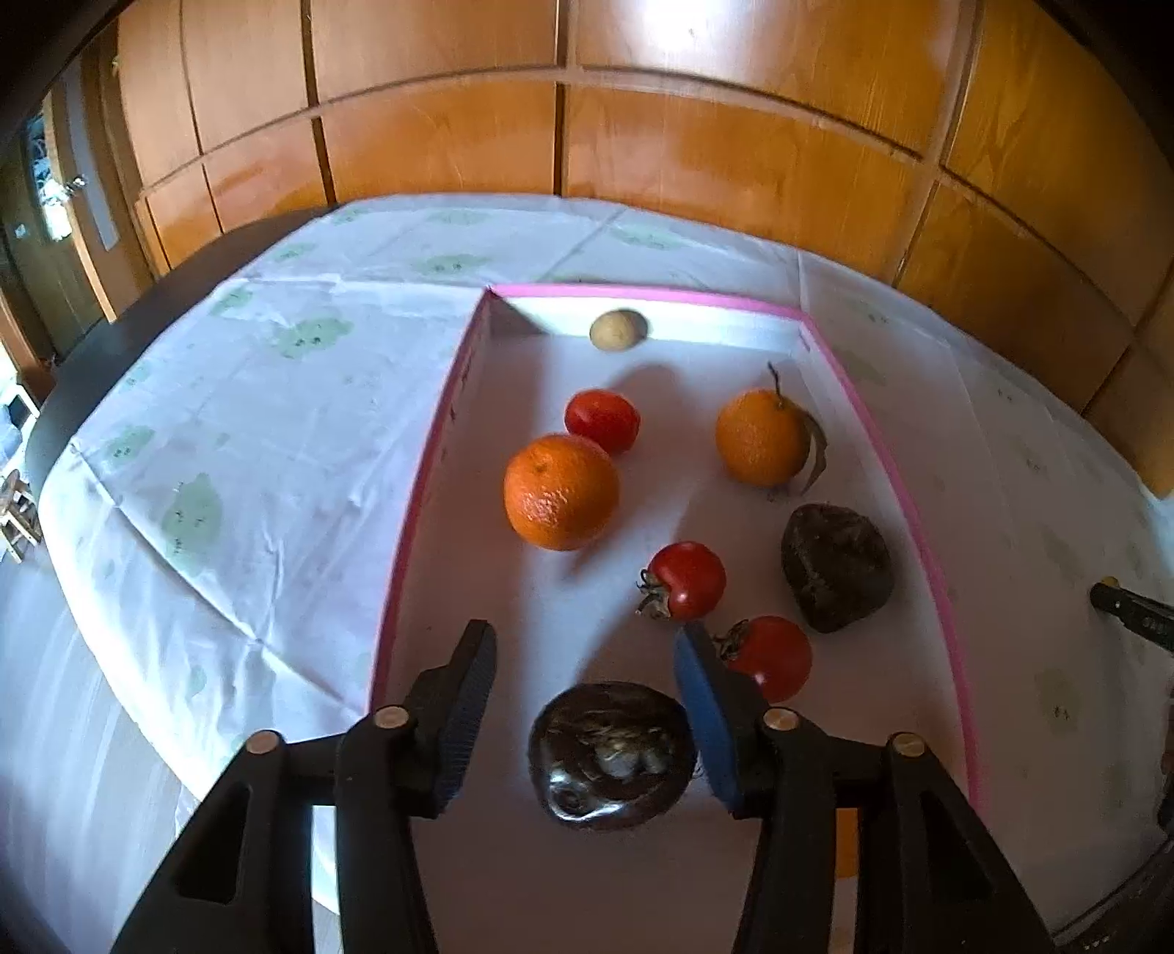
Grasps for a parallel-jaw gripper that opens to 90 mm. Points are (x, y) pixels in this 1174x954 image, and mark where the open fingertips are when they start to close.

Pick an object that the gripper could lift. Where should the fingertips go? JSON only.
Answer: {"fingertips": [[479, 515], [647, 514]]}

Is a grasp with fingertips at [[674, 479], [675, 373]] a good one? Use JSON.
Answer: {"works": false, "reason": "misses"}

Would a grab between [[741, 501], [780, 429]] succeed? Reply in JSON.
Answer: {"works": true}

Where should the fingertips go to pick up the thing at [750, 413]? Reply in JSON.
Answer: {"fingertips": [[664, 446], [853, 482]]}

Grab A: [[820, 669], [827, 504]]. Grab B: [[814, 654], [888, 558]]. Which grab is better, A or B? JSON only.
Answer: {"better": "A", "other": "slips"}

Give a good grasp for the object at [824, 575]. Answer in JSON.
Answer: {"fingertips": [[766, 507], [869, 649]]}

